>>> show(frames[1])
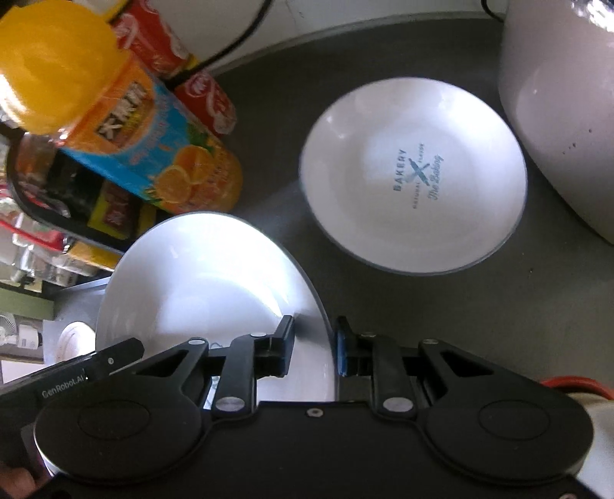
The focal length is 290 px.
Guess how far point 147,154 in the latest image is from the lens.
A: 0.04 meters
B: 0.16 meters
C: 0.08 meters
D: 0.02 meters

B: 0.16 meters

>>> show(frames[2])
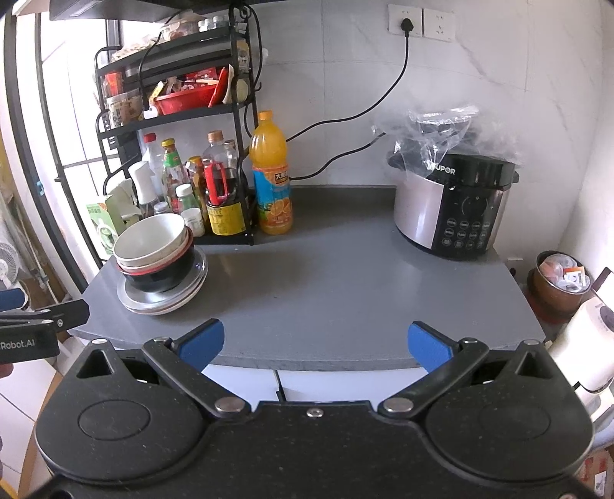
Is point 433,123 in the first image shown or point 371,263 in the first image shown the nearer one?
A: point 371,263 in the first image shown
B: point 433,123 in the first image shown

A: point 371,263 in the first image shown

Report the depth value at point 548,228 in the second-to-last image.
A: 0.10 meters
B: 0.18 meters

B: 0.18 meters

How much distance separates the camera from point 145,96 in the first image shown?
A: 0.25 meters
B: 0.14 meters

B: 0.14 meters

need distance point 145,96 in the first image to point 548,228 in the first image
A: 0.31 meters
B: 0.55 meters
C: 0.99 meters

A: 0.31 meters

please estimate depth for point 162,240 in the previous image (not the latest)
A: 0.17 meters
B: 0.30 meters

A: 0.17 meters

